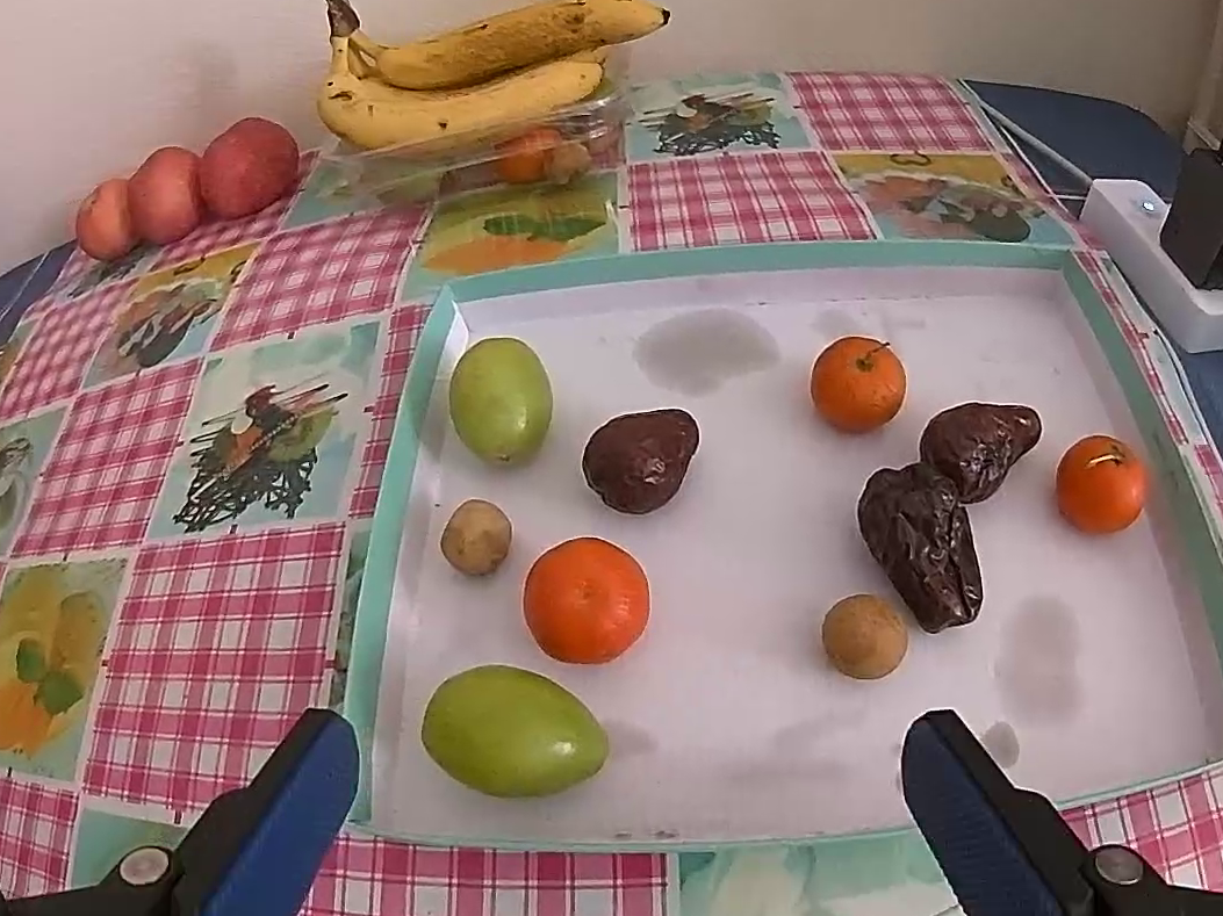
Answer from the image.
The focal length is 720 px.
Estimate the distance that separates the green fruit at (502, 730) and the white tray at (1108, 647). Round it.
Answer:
20 centimetres
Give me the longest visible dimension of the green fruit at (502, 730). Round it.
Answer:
5 centimetres
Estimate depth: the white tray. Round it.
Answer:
20 centimetres
